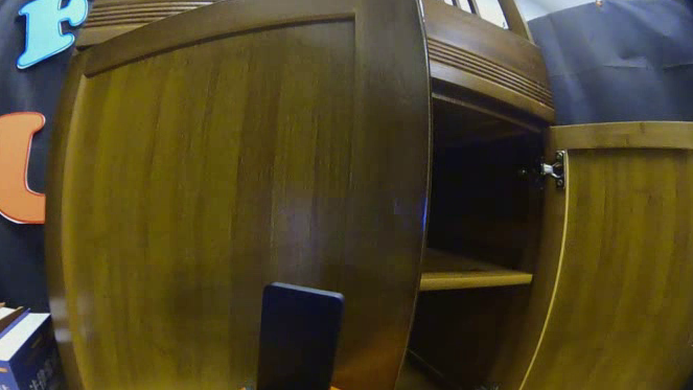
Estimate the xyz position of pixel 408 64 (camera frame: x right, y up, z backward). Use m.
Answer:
(0.030, 0.068, -0.141)

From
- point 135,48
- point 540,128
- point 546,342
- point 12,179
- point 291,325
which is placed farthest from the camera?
point 12,179

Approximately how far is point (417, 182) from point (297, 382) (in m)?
0.100

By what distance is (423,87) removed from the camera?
139 millimetres

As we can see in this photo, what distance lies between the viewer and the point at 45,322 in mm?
250

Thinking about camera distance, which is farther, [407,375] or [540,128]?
[407,375]

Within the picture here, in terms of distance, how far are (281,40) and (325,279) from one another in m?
0.137

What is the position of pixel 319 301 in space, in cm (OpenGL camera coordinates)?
(-0.8, -4.0, -10.5)

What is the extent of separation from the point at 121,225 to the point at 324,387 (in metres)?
0.155

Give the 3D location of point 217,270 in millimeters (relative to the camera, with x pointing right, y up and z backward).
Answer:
(-63, -41, -151)

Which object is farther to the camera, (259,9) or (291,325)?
(259,9)

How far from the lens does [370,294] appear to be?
138 millimetres

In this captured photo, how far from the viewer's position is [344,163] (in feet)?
0.477

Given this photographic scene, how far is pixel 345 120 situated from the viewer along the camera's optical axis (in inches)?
5.76

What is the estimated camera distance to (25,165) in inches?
18.27

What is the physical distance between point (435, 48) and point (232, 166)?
27.3cm

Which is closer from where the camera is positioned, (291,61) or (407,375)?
(291,61)

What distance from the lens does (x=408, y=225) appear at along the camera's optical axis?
5.42 inches

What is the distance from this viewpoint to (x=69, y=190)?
177 mm

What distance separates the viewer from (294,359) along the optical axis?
0.103 metres

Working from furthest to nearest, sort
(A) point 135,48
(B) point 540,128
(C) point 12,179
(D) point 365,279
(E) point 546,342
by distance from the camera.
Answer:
(C) point 12,179 > (B) point 540,128 > (E) point 546,342 > (A) point 135,48 > (D) point 365,279

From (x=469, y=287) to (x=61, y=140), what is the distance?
1.327 feet

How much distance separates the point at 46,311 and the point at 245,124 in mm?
742
